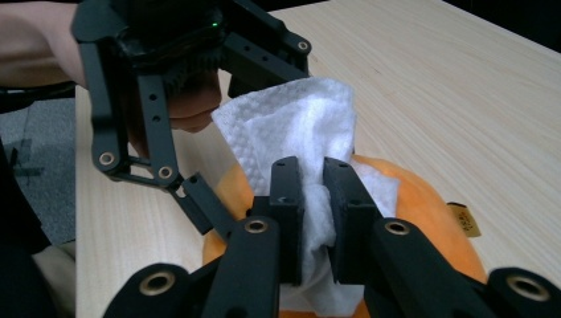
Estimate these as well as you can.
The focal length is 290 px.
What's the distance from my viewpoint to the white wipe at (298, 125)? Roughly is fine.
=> 12 cm
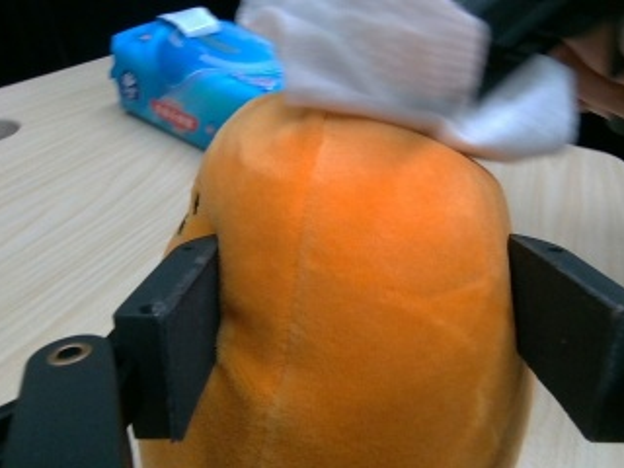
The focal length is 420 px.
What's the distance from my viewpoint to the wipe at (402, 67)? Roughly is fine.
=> 10 cm
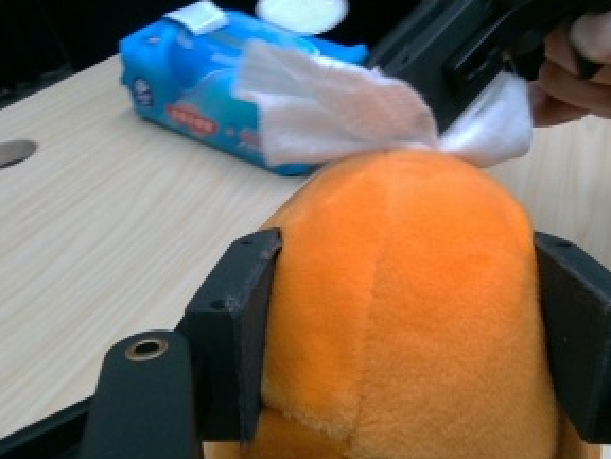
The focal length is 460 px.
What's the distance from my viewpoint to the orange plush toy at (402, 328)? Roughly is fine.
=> 8 cm
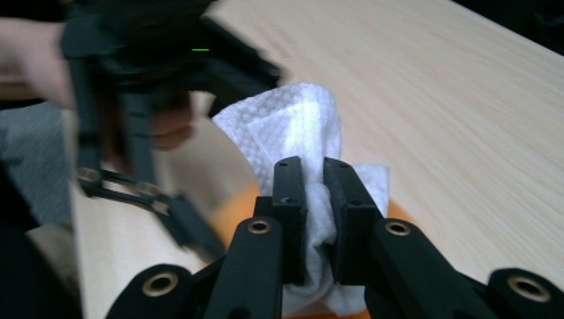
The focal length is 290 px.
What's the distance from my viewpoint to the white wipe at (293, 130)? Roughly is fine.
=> 12 cm
